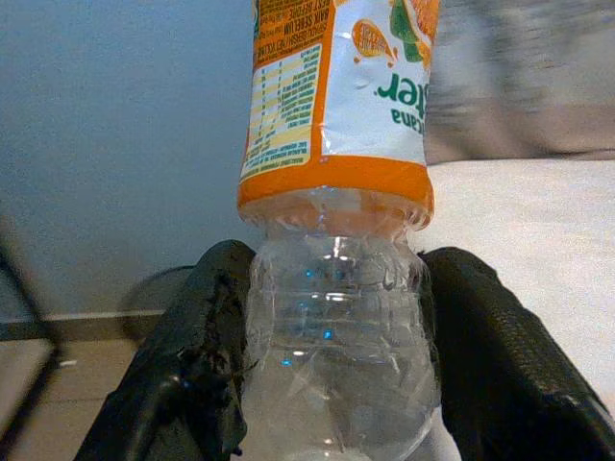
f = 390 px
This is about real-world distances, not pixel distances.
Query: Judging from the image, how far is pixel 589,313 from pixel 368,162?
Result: approximately 386 mm
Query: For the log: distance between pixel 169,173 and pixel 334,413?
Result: approximately 825 mm
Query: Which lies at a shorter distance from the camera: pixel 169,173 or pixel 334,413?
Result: pixel 334,413
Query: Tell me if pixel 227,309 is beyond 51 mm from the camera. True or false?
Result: true
